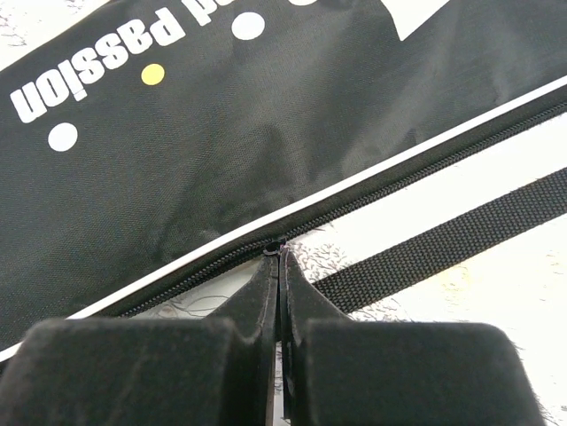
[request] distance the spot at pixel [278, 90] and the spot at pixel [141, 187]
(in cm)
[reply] approximately 7.3 cm
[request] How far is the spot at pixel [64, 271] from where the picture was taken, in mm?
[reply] approximately 153 mm
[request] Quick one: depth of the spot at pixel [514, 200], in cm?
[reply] approximately 15.4 cm
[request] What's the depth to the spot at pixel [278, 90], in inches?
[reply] approximately 6.0 in
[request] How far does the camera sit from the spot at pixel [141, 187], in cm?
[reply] approximately 15.1 cm
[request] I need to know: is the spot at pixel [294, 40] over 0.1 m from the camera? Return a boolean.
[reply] true
